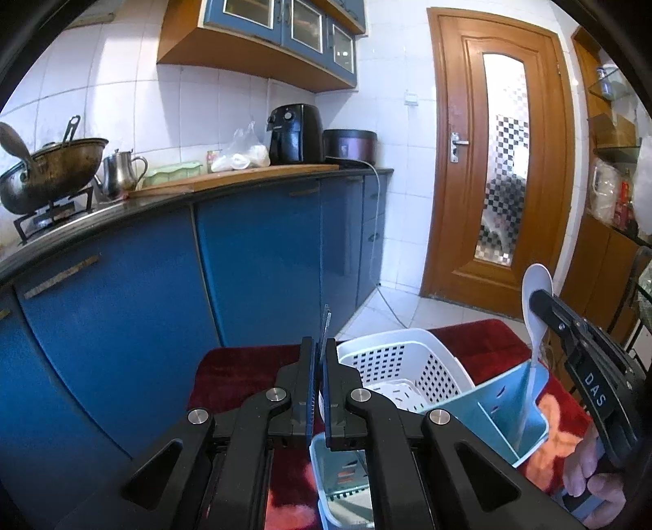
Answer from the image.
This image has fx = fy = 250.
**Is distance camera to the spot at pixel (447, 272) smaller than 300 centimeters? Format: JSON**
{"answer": true}

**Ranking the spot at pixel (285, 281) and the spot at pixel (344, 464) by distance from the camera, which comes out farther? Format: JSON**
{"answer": "spot at pixel (285, 281)"}

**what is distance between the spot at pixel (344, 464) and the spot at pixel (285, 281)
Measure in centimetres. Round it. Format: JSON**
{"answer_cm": 63}

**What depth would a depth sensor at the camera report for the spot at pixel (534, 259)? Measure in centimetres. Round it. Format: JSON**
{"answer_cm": 108}

